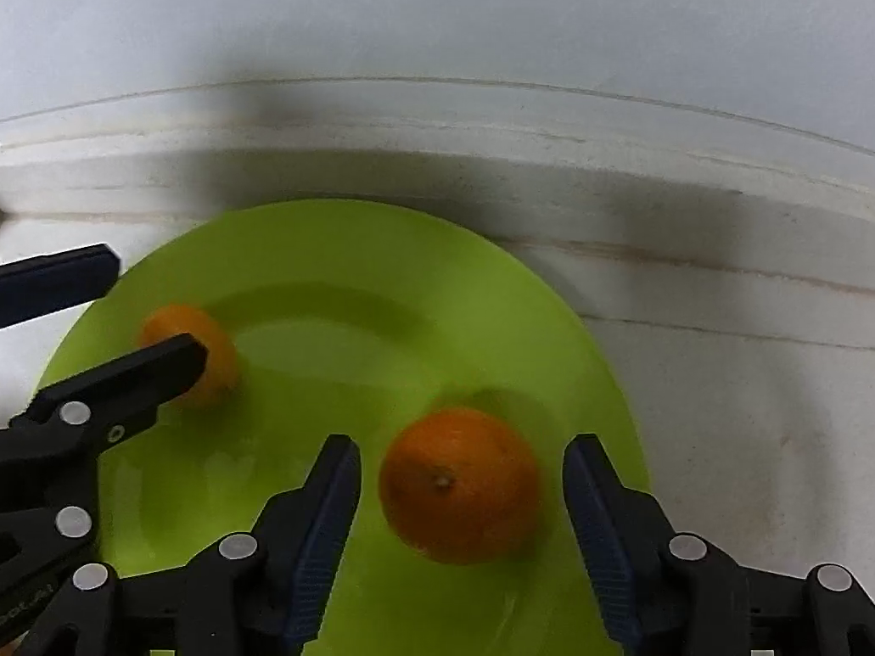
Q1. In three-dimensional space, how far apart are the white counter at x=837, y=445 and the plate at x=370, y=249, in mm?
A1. About 187mm.

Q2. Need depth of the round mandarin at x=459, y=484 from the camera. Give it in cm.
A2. I'd say 10cm.

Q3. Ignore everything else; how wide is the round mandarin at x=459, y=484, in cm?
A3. It measures about 4cm.

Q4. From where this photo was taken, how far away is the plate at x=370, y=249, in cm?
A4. Around 18cm.

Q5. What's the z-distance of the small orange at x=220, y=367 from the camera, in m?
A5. 0.16m.

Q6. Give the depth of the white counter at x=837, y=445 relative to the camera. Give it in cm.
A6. I'd estimate 15cm.

